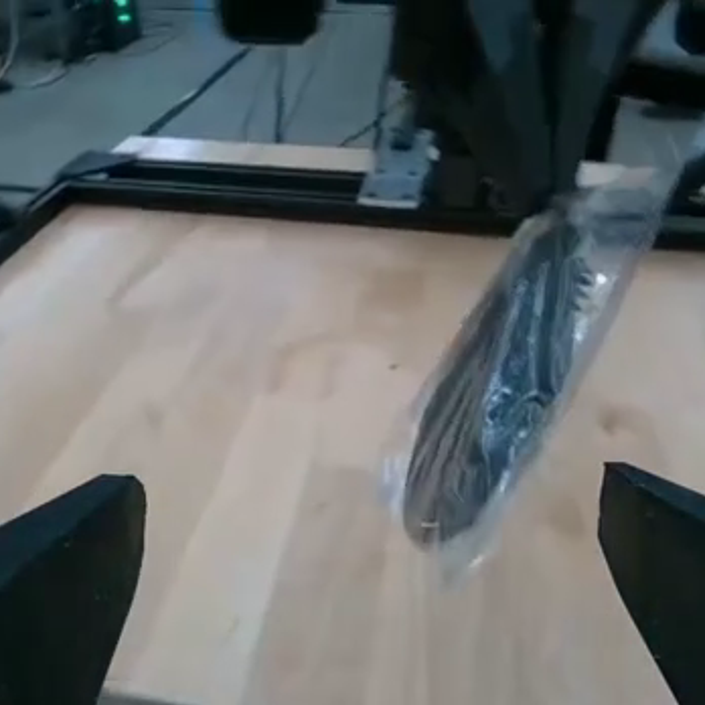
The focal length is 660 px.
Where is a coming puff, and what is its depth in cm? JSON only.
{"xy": [507, 385], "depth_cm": 15.1}
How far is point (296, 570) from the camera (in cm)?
30.5
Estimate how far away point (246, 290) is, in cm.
49.5
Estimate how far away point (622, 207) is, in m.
0.160
